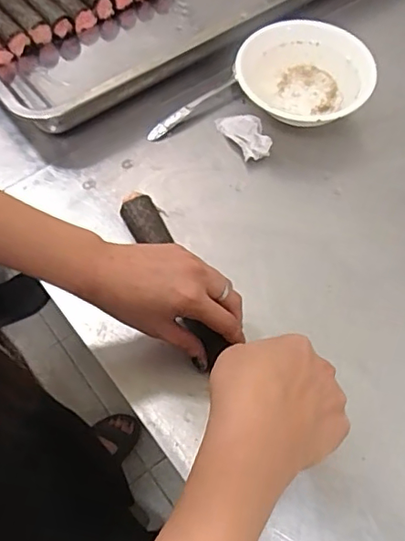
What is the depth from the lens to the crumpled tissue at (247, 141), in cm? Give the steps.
Opposite edges: (230, 116), (267, 157)
Actual size parallel to the image plane ≈ 5.8 cm
Apparent size = sqrt((267 - 230)^2 + (157 - 116)^2) = 55 px
Focal length ≈ 540 px
Distance from the camera = focal length * actual size / apparent size = 540 * 5.8 / 55 = 56.9 cm
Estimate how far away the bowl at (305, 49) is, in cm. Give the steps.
Opposite edges: (233, 73), (377, 73)
Actual size parallel to the image plane ≈ 15.7 cm
Apparent size = 377 - 233 = 144 px
Distance from the camera = focal length * actual size / apparent size = 540 * 15.7 / 144 = 58.9 cm
